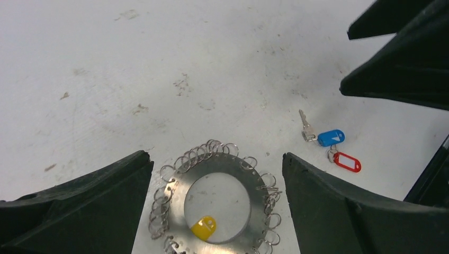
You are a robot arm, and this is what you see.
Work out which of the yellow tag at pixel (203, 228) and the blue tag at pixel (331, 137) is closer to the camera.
Closer: the yellow tag
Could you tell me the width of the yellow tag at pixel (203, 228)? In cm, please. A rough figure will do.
I'd estimate 3 centimetres.
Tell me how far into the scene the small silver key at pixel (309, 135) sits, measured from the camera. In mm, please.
Its depth is about 356 millimetres.
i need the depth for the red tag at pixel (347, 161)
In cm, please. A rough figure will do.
I'd estimate 35 centimetres.
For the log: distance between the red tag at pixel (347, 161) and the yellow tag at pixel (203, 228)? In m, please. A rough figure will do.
roughly 0.24 metres
